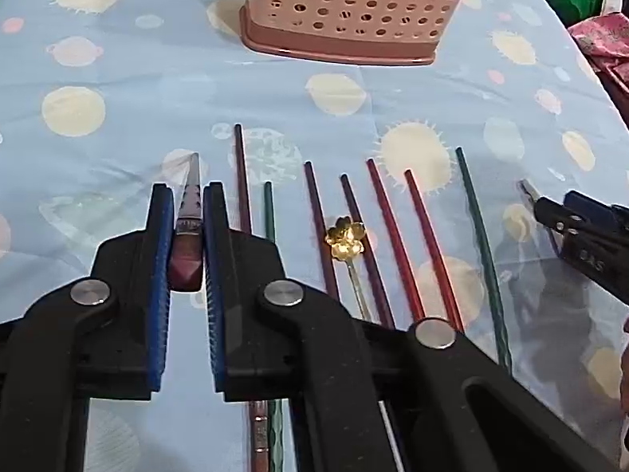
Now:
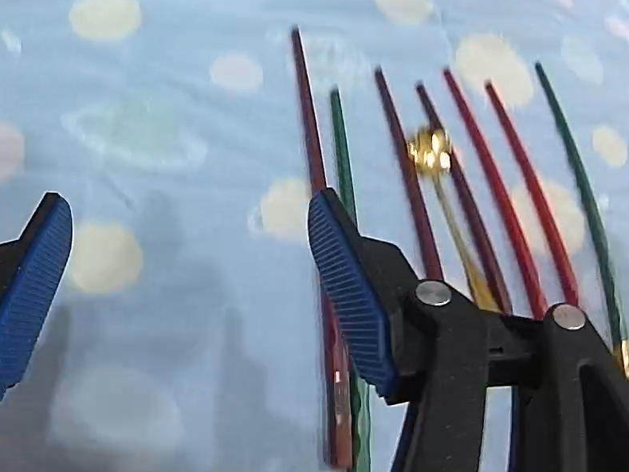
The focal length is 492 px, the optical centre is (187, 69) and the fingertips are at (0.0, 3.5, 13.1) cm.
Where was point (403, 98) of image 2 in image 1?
[328, 189]
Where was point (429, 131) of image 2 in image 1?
[346, 220]
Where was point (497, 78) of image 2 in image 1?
[417, 166]
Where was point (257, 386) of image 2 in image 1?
[196, 423]
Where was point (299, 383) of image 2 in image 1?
[229, 422]
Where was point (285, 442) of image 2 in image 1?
[217, 465]
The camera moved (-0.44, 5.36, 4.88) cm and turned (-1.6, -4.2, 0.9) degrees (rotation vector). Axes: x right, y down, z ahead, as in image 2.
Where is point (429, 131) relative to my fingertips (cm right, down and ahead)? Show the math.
In image 1: (346, 220)
Lens distortion: too large to triangulate
Depth by eye ~ 23.3 cm
Right of the camera ~ 12.6 cm
Down from the camera ~ 3.2 cm
From the fingertips = (right, down, depth) - fingertips = (12.6, 3.2, 23.3) - (0.0, 3.5, 13.1) = (12.6, -0.3, 10.2) cm
Would the fingertips close on that exact spot? no
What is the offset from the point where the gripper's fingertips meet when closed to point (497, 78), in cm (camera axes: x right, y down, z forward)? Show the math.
In image 1: (417, 166)
Lens distortion: too large to triangulate
Depth by eye ~ 27.5 cm
Right of the camera ~ 20.3 cm
Down from the camera ~ 0.6 cm
From the fingertips = (right, down, depth) - fingertips = (20.3, 0.6, 27.5) - (0.0, 3.5, 13.1) = (20.3, -2.9, 14.4) cm
Would the fingertips close on that exact spot? no
